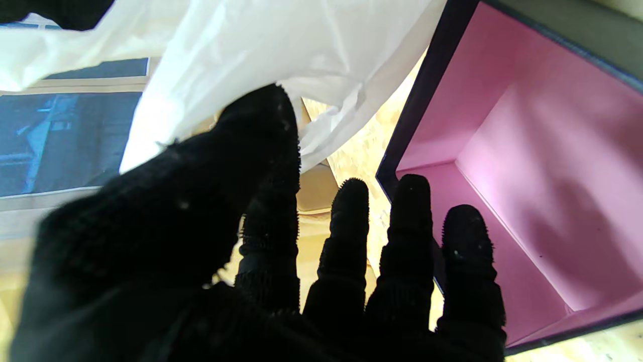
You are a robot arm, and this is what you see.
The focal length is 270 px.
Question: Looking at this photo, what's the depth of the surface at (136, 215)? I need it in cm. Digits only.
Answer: 4.8

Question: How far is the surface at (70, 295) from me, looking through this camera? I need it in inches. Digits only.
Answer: 1.6

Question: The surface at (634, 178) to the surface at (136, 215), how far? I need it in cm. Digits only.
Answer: 20.3

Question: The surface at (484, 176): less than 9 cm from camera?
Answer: no

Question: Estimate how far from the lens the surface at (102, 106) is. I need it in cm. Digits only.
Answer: 47.3

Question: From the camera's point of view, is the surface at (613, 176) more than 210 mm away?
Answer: no

